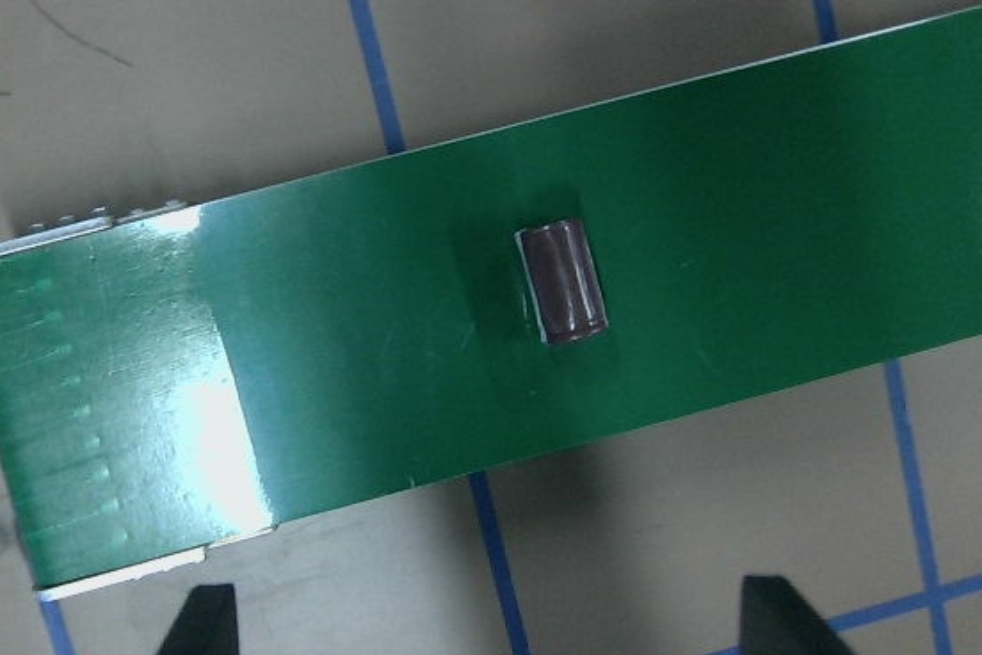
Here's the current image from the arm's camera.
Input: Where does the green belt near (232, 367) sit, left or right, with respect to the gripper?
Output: left
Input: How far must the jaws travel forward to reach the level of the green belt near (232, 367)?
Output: around 21.7 cm
